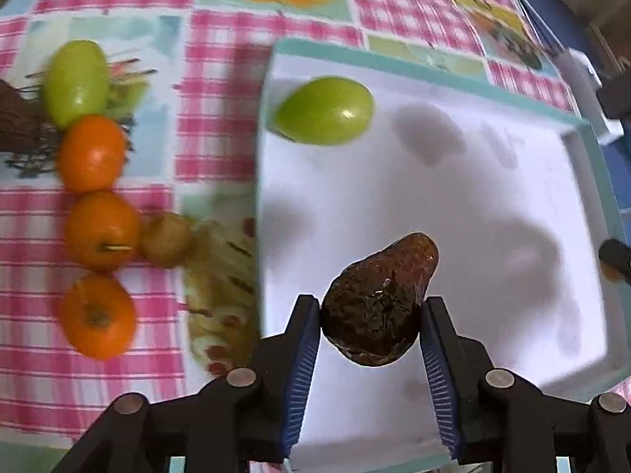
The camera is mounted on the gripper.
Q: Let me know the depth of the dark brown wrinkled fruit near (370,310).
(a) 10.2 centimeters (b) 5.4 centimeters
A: (a)
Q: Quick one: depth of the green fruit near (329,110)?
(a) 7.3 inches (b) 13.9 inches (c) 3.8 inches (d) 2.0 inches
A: (a)
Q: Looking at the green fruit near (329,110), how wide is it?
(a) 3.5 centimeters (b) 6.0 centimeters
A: (a)
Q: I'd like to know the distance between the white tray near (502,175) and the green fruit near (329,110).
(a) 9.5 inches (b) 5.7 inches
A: (b)
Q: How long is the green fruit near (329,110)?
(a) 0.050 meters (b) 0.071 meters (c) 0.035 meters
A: (a)
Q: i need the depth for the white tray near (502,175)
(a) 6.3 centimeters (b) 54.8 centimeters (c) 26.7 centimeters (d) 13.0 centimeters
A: (c)
